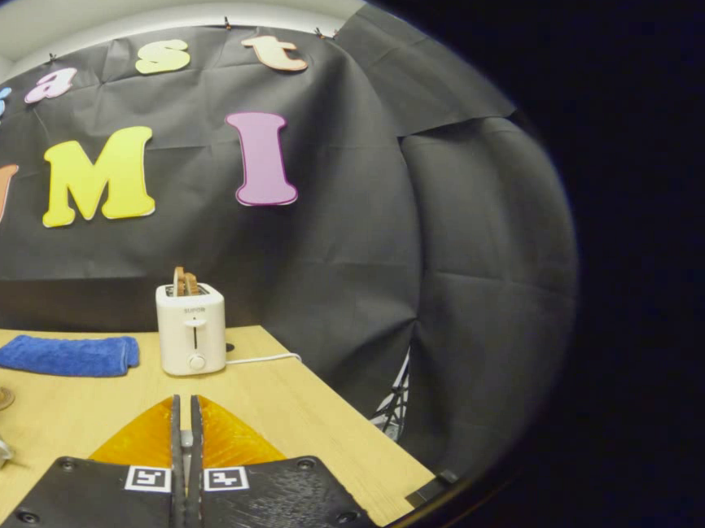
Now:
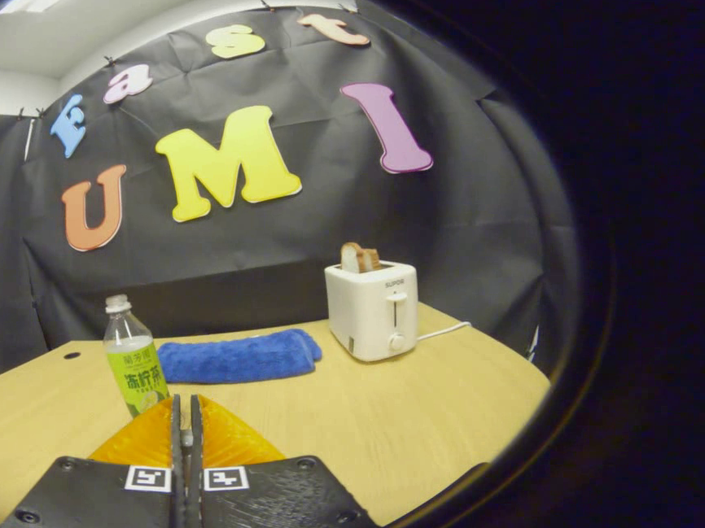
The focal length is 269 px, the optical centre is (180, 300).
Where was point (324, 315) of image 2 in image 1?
[155, 328]
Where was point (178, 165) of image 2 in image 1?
[57, 174]
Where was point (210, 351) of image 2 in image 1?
[51, 346]
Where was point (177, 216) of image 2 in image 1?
[46, 221]
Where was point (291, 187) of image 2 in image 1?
[145, 208]
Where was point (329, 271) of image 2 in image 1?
[159, 290]
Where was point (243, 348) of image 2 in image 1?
[77, 347]
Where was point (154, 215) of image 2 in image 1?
[29, 217]
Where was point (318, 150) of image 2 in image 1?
[180, 176]
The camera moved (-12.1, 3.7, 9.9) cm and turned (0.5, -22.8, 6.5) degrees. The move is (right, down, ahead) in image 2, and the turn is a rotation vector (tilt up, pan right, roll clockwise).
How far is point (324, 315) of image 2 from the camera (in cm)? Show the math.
Same point in image 1: (155, 328)
Lens distortion: too large to triangulate
Estimated depth ≈ 63.7 cm
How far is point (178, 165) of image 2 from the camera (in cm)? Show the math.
Same point in image 1: (57, 174)
Lens distortion: too large to triangulate
Estimated depth ≈ 68.3 cm
